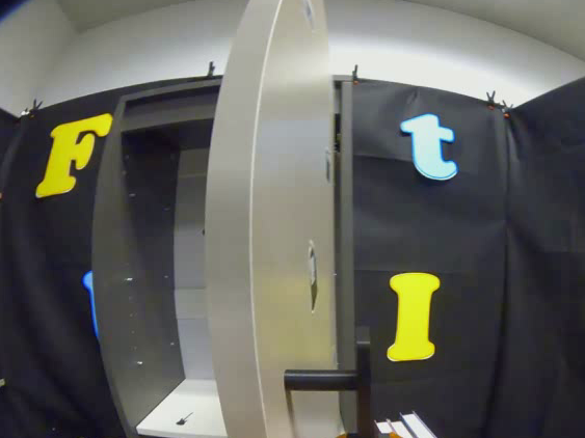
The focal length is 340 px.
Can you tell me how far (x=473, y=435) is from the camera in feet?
2.576

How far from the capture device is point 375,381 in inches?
32.44

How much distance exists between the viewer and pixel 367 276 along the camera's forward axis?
882 mm

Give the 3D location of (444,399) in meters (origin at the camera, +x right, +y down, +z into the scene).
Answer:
(0.445, 0.617, 0.814)

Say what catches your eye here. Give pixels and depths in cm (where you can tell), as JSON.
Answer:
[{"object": "white box", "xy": [416, 428], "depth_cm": 47.5}, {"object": "open cabinet", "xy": [155, 321], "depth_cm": 59.6}, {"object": "cabinet door", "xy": [267, 238]}, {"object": "door handle", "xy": [362, 391]}]

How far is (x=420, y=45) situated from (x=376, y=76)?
11.15 inches

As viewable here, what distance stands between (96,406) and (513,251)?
4.560ft

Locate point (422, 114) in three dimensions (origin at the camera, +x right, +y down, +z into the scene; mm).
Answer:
(385, -403, 996)

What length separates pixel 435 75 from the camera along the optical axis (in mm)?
1051

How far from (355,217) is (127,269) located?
1.972 ft

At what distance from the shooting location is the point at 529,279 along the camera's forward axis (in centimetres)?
80.3

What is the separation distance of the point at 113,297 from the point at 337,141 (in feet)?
1.372

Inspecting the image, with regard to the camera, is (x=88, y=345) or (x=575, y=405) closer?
(x=575, y=405)

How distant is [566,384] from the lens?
1.886ft

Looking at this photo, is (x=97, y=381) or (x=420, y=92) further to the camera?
(x=420, y=92)

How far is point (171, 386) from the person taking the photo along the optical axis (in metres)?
0.592

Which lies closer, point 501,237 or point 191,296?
point 191,296

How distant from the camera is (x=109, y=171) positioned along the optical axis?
503 mm
